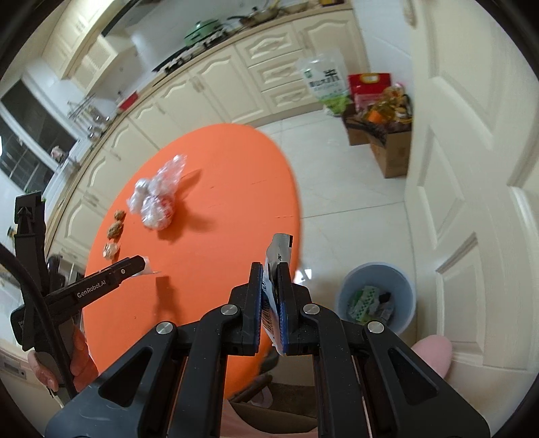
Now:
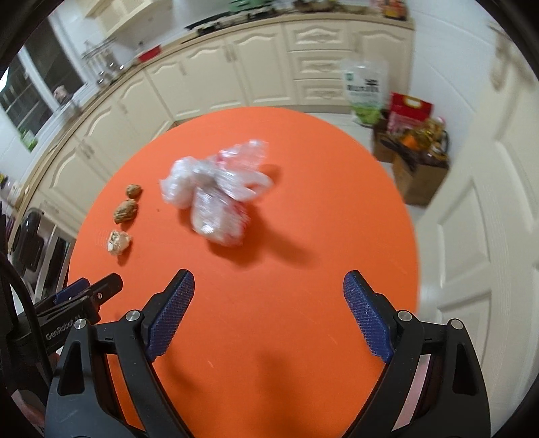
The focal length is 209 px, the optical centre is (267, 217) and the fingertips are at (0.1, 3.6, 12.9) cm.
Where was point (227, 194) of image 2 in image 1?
[154, 195]
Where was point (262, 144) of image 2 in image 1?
[182, 157]
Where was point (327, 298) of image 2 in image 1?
[218, 248]
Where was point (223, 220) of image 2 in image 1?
[154, 212]
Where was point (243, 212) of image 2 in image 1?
[167, 204]
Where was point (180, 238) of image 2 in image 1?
[144, 236]
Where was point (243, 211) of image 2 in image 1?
[167, 204]
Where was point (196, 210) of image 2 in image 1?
[142, 211]
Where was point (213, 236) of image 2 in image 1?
[153, 225]
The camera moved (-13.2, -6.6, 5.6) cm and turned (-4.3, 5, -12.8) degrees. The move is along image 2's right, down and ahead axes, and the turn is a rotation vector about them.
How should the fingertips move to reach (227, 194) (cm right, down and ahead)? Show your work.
In image 1: (154, 195)
Lens distortion: too large to triangulate
Depth ≈ 18.9 cm
Right of the camera = (x − centre x) × depth ÷ focal length = (227 − 267) × 18.9 ÷ 209 = -3.6 cm
Down from the camera = (y − centre y) × depth ÷ focal length = (194 − 217) × 18.9 ÷ 209 = -2.1 cm
From the fingertips = (right, down, depth) − fingertips = (-3.6, -2.1, 18.9) − (0.1, 3.6, 12.9) = (-3.7, -5.7, 6.0) cm
Between the fingers? no
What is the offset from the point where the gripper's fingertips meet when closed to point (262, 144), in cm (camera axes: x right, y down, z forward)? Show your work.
In image 1: (182, 157)
Lens distortion: too large to triangulate
Depth ≈ 23.0 cm
Right of the camera ≈ -0.6 cm
Down from the camera ≈ -8.3 cm
From the fingertips = (right, down, depth) − fingertips = (-0.6, -8.3, 23.0) − (0.1, 3.6, 12.9) = (-0.7, -11.9, 10.1) cm
Between the fingers? no
